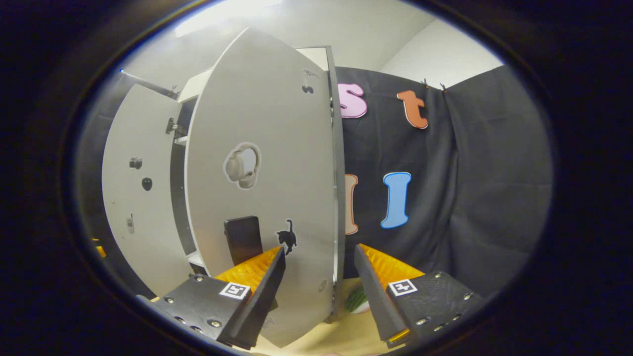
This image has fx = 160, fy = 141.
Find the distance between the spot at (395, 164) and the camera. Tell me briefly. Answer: The spot at (395, 164) sits about 66.4 centimetres away.
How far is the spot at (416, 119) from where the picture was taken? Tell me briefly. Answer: It's 65.4 centimetres away.
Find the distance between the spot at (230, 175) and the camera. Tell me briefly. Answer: Roughly 13.0 centimetres from the viewpoint.
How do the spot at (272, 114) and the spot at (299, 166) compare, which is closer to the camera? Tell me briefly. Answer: The spot at (272, 114), by the look of it.
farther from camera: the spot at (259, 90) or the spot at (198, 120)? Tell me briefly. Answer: The spot at (259, 90) is deeper.
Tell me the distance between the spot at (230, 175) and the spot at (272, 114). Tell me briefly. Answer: Looks like 10.3 centimetres.
